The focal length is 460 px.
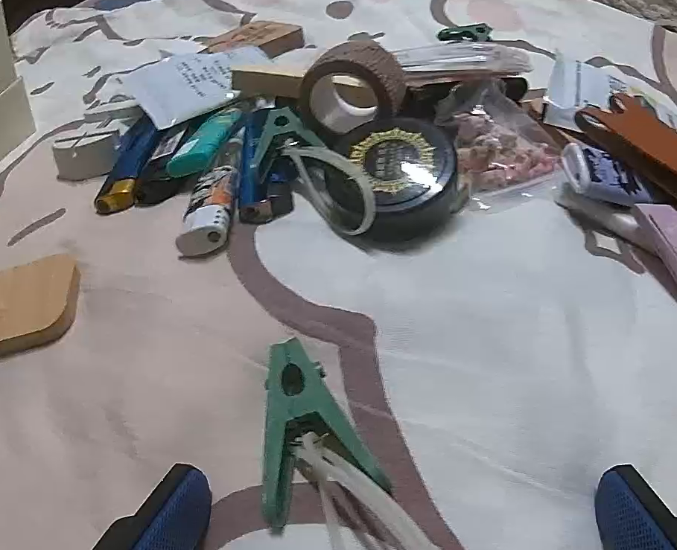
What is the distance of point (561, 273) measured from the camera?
0.144m

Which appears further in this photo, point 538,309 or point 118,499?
point 538,309

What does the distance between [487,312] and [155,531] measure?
0.358 feet

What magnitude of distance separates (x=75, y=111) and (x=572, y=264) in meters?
0.355

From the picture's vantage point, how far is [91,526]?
100 millimetres

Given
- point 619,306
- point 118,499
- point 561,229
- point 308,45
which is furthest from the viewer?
point 308,45

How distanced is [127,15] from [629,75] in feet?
1.681

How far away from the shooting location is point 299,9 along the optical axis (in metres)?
0.365

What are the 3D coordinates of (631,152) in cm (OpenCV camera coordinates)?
(11.5, -5.4, 15.5)

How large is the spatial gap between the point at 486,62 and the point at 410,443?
160 mm

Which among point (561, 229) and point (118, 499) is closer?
point (118, 499)

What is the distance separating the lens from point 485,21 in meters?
0.312

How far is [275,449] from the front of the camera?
107mm

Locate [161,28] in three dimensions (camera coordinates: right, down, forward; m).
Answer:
(-0.188, -0.256, 0.401)

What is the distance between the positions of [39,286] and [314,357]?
124 mm

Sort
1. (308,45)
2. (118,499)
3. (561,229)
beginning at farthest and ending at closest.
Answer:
(308,45), (561,229), (118,499)

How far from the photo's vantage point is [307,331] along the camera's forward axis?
137mm

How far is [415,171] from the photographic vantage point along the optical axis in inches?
6.16

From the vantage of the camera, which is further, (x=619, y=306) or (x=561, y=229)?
(x=561, y=229)

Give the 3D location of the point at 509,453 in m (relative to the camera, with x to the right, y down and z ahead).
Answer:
(0.042, 0.044, 0.104)

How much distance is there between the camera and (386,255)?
6.16 inches

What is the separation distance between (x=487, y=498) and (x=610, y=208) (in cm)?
12.4

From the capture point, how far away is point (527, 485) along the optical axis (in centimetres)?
9.7
